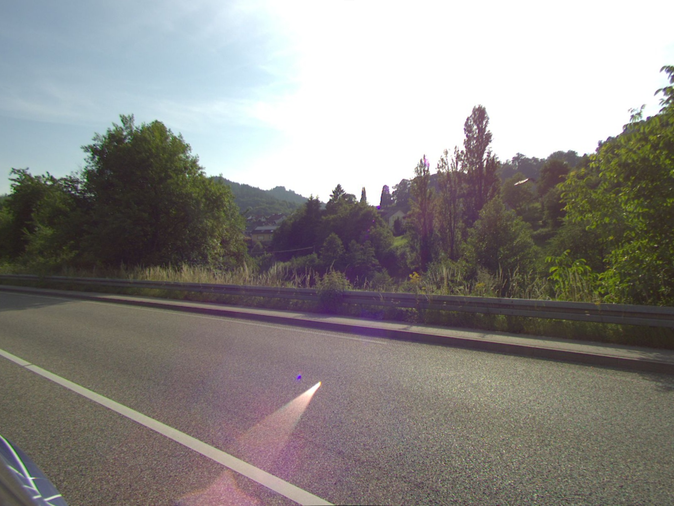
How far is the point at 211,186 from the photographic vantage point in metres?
24.4

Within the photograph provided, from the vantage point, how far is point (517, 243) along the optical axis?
26.9 metres

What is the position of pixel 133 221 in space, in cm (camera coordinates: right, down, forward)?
(-1016, -153, 2140)

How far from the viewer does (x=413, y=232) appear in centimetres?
7937

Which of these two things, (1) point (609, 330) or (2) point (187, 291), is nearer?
(1) point (609, 330)

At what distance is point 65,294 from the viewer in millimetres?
20892

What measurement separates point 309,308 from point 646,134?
317 inches

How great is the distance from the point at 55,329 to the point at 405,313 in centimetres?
792

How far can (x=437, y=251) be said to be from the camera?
73.4 m

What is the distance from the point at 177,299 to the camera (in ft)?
49.9

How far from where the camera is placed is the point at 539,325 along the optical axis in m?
7.23

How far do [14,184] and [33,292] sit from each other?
62.1 ft

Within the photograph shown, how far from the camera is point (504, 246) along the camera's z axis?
85.7ft

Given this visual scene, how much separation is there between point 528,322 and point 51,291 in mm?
23301

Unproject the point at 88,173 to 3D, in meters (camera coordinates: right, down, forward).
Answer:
(-15.79, -4.96, 27.34)

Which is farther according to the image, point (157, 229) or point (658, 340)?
point (157, 229)

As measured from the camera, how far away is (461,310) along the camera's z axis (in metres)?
8.29

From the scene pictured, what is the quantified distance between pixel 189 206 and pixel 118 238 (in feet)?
12.5

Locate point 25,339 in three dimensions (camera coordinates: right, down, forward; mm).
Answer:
(-6240, 1680, 8688)

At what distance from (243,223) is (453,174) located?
50.0 meters

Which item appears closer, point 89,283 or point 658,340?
point 658,340

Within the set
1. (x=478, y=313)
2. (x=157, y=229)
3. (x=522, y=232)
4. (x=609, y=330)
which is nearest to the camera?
(x=609, y=330)

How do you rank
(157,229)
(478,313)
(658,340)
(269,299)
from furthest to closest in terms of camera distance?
1. (157,229)
2. (269,299)
3. (478,313)
4. (658,340)
